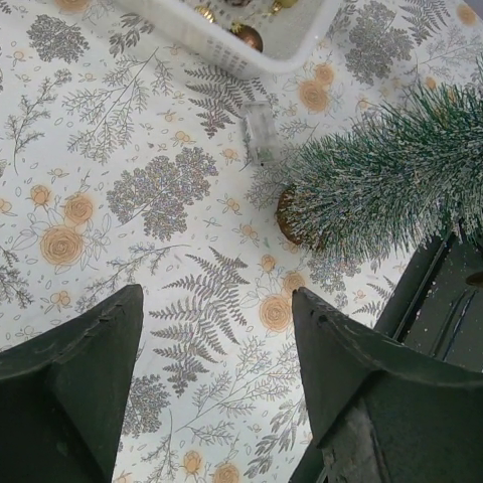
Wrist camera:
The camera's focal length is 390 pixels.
[request] I need to center on the basket at pixel column 292, row 32. Shift left or right?
[reply] right
[request] The tree at pixel column 439, row 165 is to the right of the end effector, true? True or false?
[reply] true
[request] How far must I push the gripper forward so the fingertips line up with the basket at pixel column 292, row 32 (centimetres)? Just the number.
[reply] 39.0
[request] Tell me the along-axis distance from the gripper's tips to the tree at pixel column 439, row 165. (Unit: centimetres) Just the number.
[reply] 13.9
